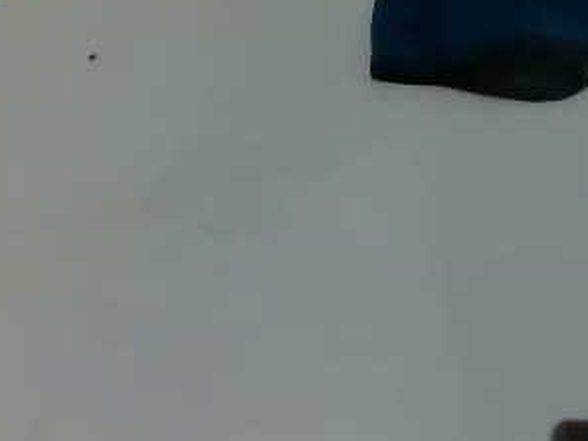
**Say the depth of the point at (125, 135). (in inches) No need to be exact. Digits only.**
23

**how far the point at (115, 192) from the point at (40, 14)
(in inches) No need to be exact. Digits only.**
5

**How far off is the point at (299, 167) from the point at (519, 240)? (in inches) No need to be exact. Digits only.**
4

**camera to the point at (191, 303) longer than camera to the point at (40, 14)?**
no

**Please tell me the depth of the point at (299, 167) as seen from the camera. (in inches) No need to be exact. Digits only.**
22

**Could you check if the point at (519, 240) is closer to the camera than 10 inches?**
no

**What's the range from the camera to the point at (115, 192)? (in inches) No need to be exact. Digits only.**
22

